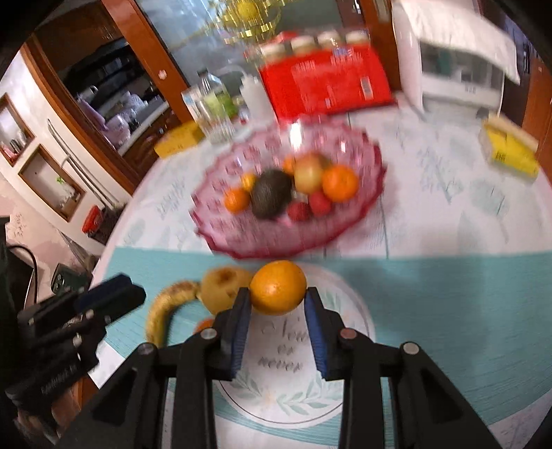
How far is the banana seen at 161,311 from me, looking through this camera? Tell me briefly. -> It's roughly 26.2 centimeters from the lens.
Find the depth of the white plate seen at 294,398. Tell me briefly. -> It's roughly 17.2 centimeters from the lens.
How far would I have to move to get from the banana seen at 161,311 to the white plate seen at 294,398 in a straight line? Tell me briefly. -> About 21.9 centimeters.
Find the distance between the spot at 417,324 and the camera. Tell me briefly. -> Its depth is about 17.5 centimeters.
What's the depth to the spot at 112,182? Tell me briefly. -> Its depth is about 113.2 centimeters.
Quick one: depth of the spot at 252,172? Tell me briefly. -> The depth is 36.7 centimeters.
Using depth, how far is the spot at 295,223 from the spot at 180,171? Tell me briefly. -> About 39.4 centimeters.
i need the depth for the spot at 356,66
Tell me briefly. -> 34.7 centimeters, roughly.
